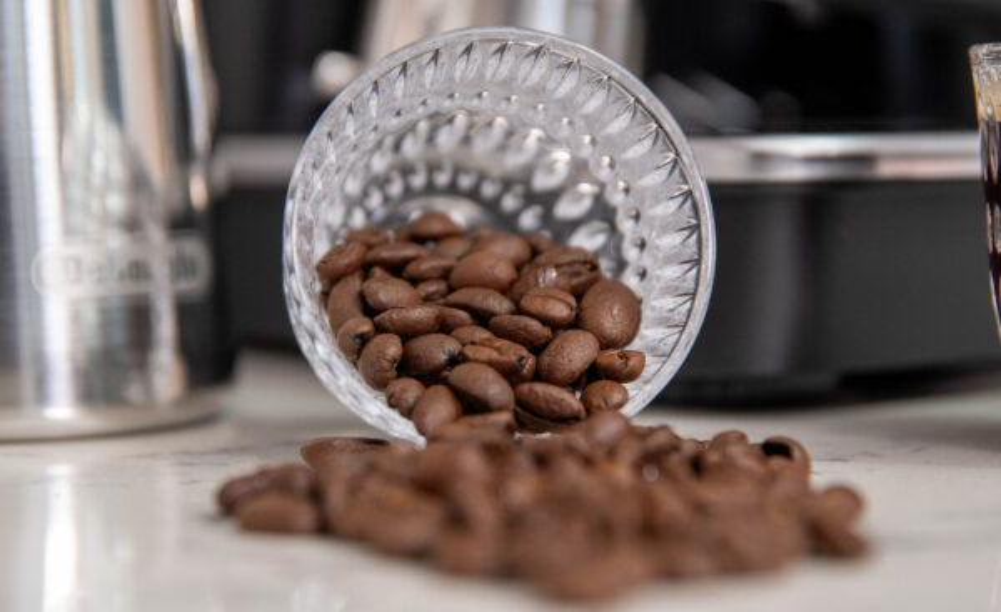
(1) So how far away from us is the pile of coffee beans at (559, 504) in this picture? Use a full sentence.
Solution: Along the camera's viewing axis, the pile of coffee beans at (559, 504) is 28.6 centimetres out.
